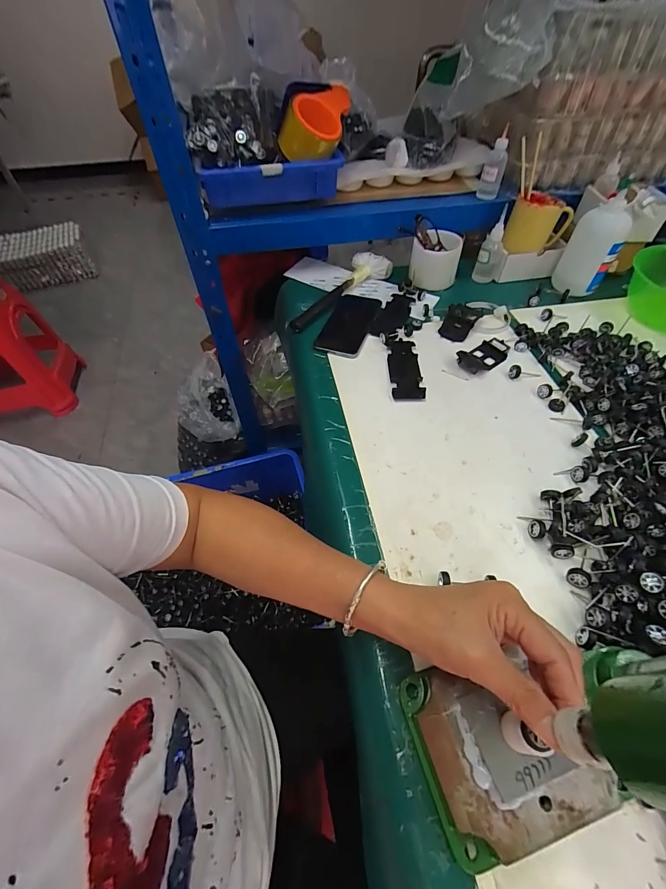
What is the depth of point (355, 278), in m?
0.654
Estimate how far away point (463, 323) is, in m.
0.612
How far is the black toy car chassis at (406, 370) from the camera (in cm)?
55.5
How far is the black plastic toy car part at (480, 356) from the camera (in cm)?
57.1
